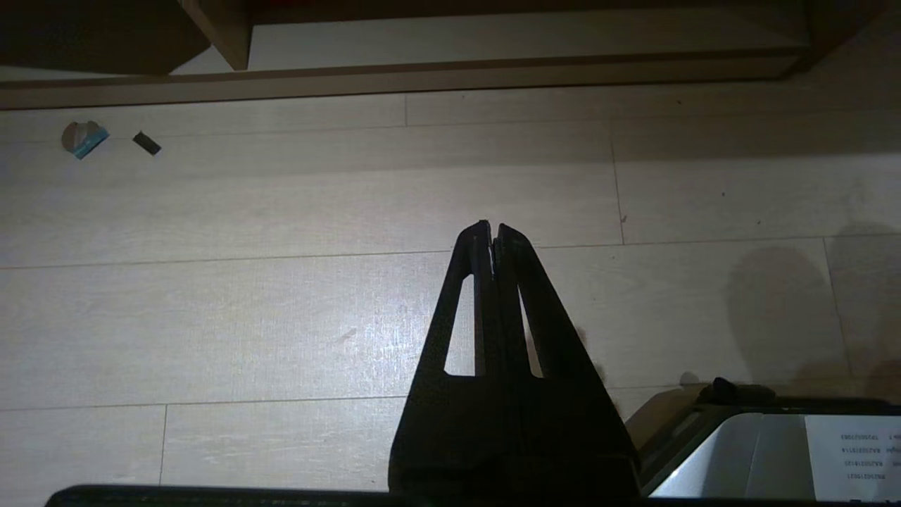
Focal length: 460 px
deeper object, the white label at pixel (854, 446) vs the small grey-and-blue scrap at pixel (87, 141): The small grey-and-blue scrap.
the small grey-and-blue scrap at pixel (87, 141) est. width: 6.2 cm.
